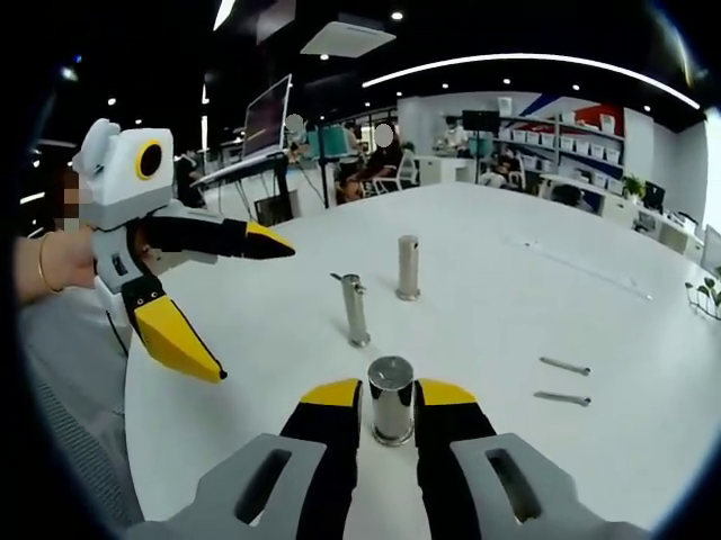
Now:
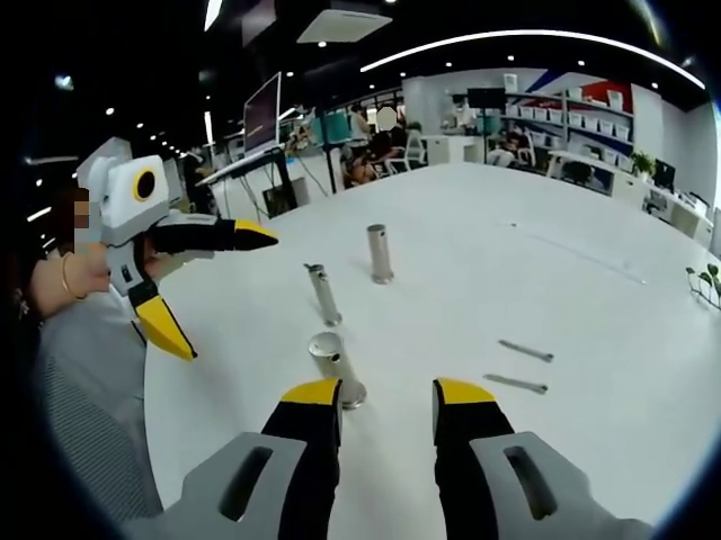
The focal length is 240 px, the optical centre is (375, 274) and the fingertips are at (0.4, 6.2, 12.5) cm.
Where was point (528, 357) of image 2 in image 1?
[567, 372]
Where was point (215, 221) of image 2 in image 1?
[223, 219]
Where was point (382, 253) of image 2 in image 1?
[412, 267]
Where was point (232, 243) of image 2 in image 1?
[240, 249]
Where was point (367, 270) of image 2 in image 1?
[392, 285]
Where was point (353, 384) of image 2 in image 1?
[402, 421]
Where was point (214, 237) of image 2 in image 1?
[220, 239]
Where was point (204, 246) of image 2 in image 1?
[206, 249]
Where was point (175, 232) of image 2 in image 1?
[174, 226]
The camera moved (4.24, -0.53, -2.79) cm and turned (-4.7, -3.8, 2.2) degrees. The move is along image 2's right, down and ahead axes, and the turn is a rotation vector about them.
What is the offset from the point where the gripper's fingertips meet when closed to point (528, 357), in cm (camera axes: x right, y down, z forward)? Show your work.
Same point in image 1: (567, 372)
Lens distortion: too large to triangulate
Estimated depth ~ 15.9 cm
Right of the camera ~ 12.5 cm
Down from the camera ~ 6.9 cm
From the fingertips = (right, down, depth) - fingertips = (12.5, 6.9, 15.9) - (0.4, 6.2, 12.5) = (12.1, 0.7, 3.4) cm
Between the fingers? no
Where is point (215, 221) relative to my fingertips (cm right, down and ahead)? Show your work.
Same point in image 1: (223, 219)
Lens distortion: too large to triangulate
Estimated depth ~ 19.0 cm
Right of the camera ~ -15.5 cm
Down from the camera ~ -5.2 cm
From the fingertips = (right, down, depth) - fingertips = (-15.5, -5.2, 19.0) - (0.4, 6.2, 12.5) = (-15.9, -11.4, 6.5) cm
Between the fingers? no
